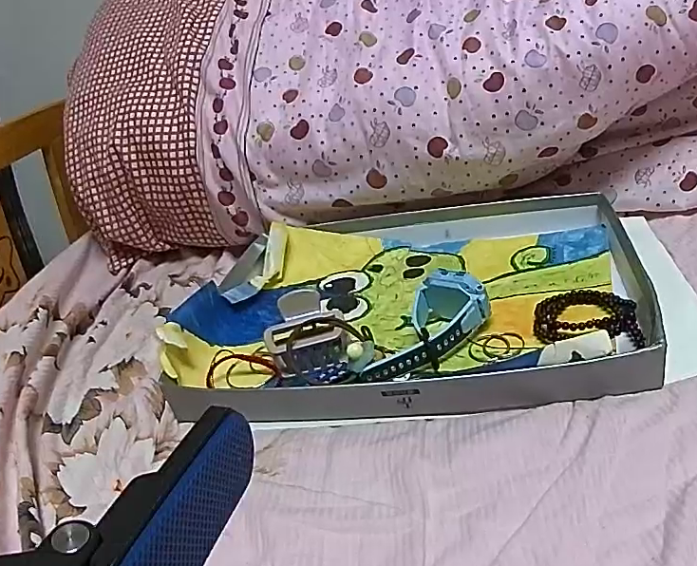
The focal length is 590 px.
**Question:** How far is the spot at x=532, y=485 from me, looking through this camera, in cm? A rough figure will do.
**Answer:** 28 cm, roughly.

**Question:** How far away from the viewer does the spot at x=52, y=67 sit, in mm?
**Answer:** I'd estimate 1308 mm.

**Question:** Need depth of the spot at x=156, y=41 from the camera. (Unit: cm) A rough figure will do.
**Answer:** Depth: 64 cm.

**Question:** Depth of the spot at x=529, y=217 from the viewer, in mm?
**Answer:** That's 528 mm.

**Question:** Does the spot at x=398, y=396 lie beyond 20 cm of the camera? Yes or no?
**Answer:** yes

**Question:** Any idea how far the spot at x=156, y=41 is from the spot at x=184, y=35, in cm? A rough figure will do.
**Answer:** I'd say 6 cm.

